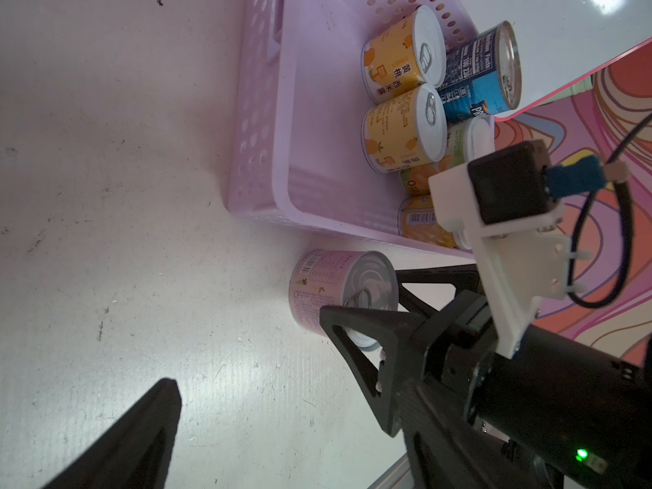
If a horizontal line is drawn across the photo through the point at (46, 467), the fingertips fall above it.
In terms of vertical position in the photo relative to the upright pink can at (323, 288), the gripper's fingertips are further down.
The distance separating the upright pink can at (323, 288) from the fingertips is 0.123 m.
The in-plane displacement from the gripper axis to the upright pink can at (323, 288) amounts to 0.027 m to the right and 0.040 m down.
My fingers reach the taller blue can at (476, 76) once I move 0.200 m to the right, 0.103 m up and 0.272 m forward.
